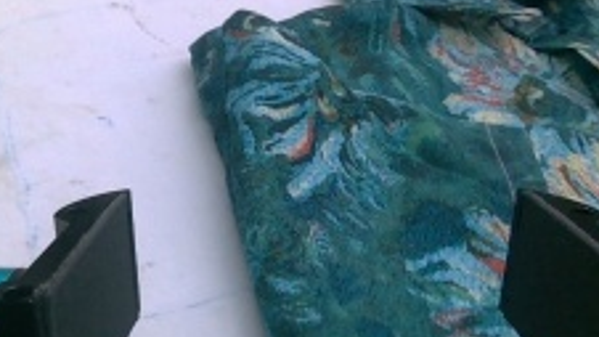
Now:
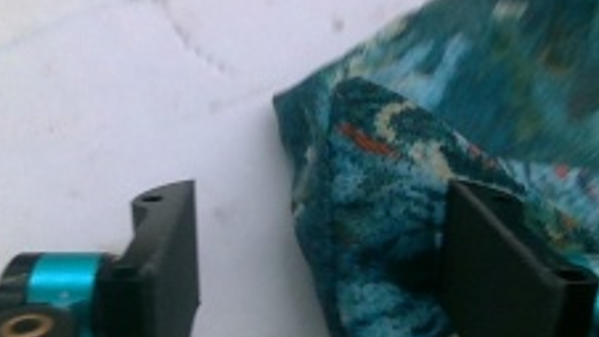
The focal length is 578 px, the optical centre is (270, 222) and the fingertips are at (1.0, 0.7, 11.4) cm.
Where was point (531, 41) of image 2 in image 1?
[333, 39]
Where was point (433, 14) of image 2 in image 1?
[282, 22]
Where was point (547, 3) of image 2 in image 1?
[342, 23]
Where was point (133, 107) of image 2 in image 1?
[108, 52]
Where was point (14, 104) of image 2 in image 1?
[36, 43]
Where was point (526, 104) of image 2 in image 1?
[327, 65]
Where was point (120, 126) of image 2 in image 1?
[99, 59]
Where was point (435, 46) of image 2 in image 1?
[280, 33]
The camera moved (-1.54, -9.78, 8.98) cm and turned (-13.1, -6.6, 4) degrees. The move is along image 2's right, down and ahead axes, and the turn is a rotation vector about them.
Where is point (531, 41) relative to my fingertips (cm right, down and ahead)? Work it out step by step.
Match in image 1: (333, 39)
Lens distortion: small
Without the rotation = (333, 39) rotated by (13.1, 6.6, -4) degrees = (393, -134)
Shift in y = -134 - 41 = -175 px
Pixels from centre = -134 - 222 = -356 px
Depth = (focal length · move down - pixels from centre · move ahead) / shift = (578 · (-9.78) - (-356) · 8.98) / (-175) = (-5652.84 - (-3196.88)) / (-175) = -2455.96 / (-175) = 14.0 cm
Right of the camera = (x - centre x) · depth / focal length = (531 - 270) · 14.0 / 578 = 6.3 cm
Down from the camera = (y - centre y) · depth / focal length = (41 - 222) · 14.0 / 578 = -4.4 cm
From the fingertips = (right, down, depth) - fingertips = (6.3, -4.4, 14.0) - (1.0, 0.7, 11.4) = (5.3, -5.1, 2.6) cm
Between the fingers? no
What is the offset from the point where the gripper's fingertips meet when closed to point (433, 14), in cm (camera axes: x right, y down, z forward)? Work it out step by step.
Match in image 1: (282, 22)
Lens distortion: small
Without the rotation = (282, 22) rotated by (13.1, 6.6, -4) degrees = (334, -147)
Shift in y = -147 - 14 = -161 px
Pixels from centre = -147 - 222 = -369 px
Depth = (focal length · move down - pixels from centre · move ahead) / shift = (578 · (-9.78) - (-369) · 8.98) / (-161) = (-5652.84 - (-3313.62)) / (-161) = -2339.22 / (-161) = 14.5 cm
Right of the camera = (x - centre x) · depth / focal length = (433 - 270) · 14.5 / 578 = 4.1 cm
Down from the camera = (y - centre y) · depth / focal length = (14 - 222) · 14.5 / 578 = -5.2 cm
From the fingertips = (right, down, depth) - fingertips = (4.1, -5.2, 14.5) - (1.0, 0.7, 11.4) = (3.1, -5.9, 3.1) cm
Between the fingers? no
